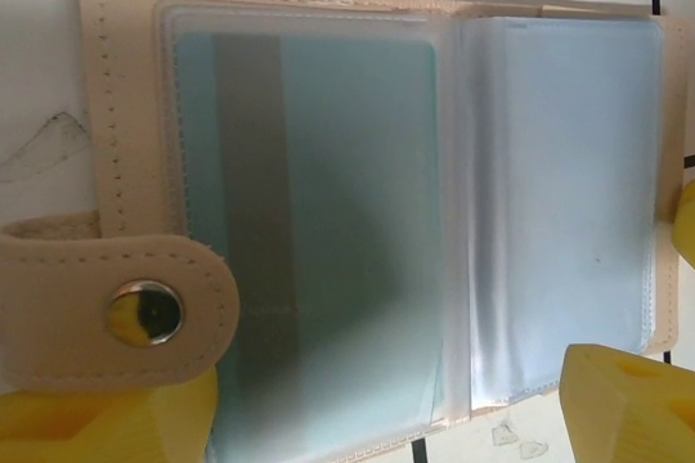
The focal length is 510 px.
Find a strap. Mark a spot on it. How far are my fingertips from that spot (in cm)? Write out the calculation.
Where the fingertips would meet: at (388, 367), depth: about 9.4 cm
Strap: at (62, 278), depth: about 6.7 cm
Ahead = object depth - fingertip depth = 6.7 - 9.4 = -2.7 cm
Right of the fingertips: about -4.4 cm
Down from the fingertips: about -2.1 cm
Straight-line distance = sqrt(ahead^2 + right^2 + down^2) = sqrt((-2.7)^2 + (-4.4)^2 + (-2.1)^2) = 5.6 cm
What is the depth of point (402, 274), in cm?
11.2
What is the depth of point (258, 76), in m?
0.096
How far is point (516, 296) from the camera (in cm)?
12.7
